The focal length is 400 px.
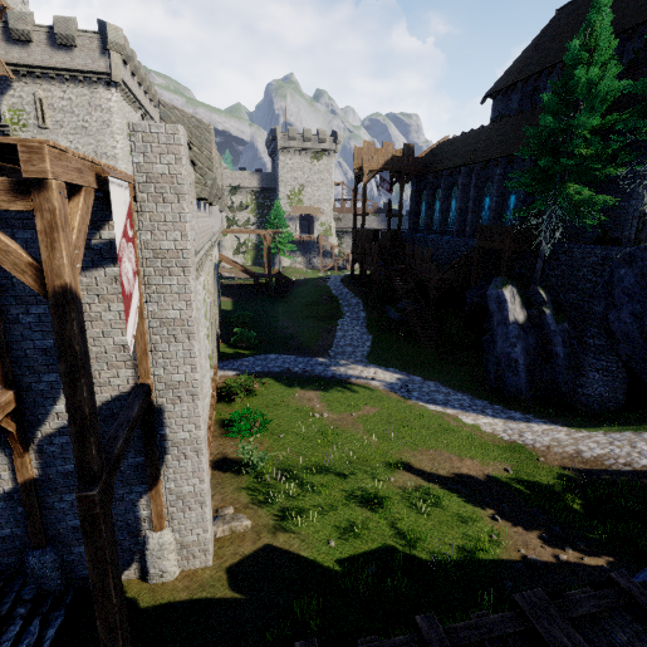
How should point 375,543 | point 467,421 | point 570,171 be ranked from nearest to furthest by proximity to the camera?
point 375,543, point 467,421, point 570,171

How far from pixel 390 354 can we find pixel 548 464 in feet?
45.1

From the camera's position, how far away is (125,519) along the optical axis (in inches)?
390

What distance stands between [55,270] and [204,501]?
7535mm

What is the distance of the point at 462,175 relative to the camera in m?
33.8

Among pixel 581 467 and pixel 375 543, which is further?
pixel 581 467

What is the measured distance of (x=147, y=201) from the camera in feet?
27.3

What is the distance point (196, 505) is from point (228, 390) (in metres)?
10.8

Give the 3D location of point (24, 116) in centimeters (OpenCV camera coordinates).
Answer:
(-2403, -1663, 3309)

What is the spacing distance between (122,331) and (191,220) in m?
2.88

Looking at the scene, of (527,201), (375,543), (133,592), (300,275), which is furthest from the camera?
(300,275)

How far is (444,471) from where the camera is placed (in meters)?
15.3

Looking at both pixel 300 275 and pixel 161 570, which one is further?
pixel 300 275

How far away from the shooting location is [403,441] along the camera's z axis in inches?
622

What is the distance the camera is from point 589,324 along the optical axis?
817 inches

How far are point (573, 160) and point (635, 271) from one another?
6.24 meters

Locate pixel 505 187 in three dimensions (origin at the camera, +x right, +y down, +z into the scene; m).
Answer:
(13.20, -9.78, 29.05)

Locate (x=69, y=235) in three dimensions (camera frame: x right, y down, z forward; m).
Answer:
(-3.07, -1.06, 4.95)

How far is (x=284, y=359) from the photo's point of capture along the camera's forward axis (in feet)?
89.8

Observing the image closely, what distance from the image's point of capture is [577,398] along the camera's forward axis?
819 inches

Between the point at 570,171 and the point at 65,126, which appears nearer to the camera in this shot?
the point at 570,171

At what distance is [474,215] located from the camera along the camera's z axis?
32796 millimetres

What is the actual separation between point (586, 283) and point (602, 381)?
17.9 feet
